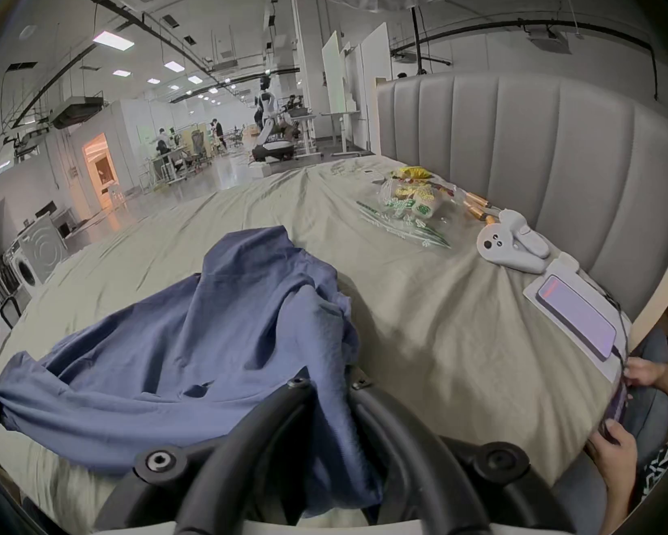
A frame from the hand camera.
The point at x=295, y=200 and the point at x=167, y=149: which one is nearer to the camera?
the point at x=295, y=200
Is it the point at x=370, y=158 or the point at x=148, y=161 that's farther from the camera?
the point at x=148, y=161
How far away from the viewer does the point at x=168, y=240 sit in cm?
55.1 centimetres
